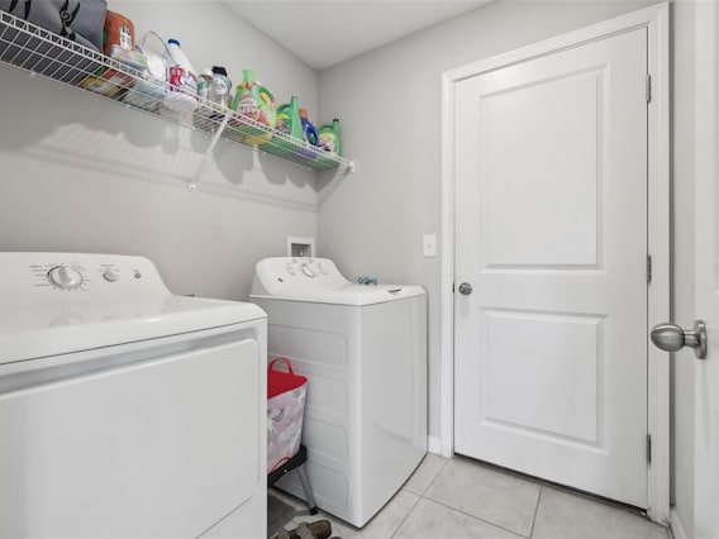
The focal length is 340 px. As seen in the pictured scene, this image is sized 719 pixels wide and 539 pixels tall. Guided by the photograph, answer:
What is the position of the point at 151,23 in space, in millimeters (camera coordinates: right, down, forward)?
(-904, -1066, 1458)

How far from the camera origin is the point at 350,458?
1389 mm

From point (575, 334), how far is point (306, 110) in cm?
208

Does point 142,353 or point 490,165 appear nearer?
point 142,353

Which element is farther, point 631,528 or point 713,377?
point 631,528

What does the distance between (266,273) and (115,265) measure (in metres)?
0.61

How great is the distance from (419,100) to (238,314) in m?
1.71

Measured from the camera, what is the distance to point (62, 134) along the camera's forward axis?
123cm

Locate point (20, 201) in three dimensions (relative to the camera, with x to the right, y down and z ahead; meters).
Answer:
(-1.16, -0.23, 1.14)

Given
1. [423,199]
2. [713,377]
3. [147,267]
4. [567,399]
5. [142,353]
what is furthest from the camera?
[423,199]

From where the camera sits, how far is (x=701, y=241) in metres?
0.61

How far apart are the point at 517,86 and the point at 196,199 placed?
171 cm

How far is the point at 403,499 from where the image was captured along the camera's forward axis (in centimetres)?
158

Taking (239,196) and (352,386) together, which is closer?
(352,386)

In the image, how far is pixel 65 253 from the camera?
3.68 feet

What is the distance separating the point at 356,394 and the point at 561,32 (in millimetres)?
1918

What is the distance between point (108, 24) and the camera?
1189mm

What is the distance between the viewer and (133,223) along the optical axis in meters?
1.43

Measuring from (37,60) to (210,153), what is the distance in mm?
656

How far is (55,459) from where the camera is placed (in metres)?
0.60

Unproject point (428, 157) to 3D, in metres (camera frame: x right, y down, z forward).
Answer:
(0.40, -0.65, 1.98)

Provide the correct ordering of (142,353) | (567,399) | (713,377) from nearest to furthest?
(713,377) < (142,353) < (567,399)

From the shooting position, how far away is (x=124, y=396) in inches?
27.5
